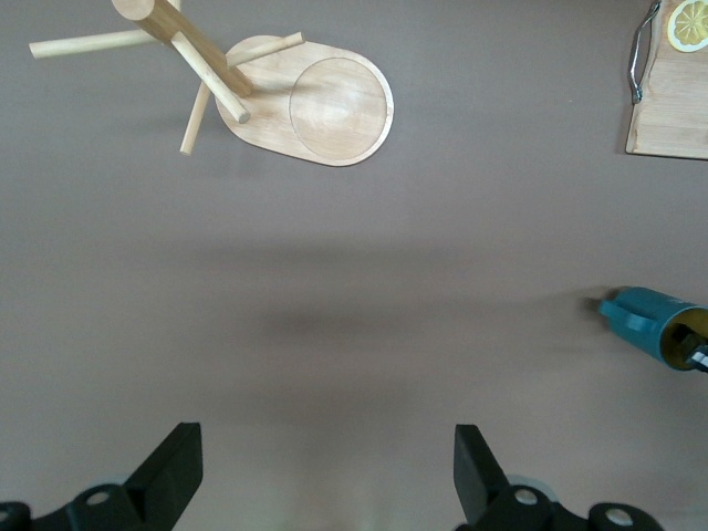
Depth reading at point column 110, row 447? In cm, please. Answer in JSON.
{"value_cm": 62.9}
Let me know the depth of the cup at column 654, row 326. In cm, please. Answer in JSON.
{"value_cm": 49.0}
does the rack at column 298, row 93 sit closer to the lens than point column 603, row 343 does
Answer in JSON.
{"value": true}
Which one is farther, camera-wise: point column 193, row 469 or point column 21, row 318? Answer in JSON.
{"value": "point column 21, row 318"}
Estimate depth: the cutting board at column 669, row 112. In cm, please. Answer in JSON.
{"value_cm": 53.4}
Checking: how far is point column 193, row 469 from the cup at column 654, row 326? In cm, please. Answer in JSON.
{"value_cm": 52.7}
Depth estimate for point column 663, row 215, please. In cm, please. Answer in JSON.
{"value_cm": 58.1}
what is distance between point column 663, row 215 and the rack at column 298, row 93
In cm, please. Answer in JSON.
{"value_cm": 51.3}
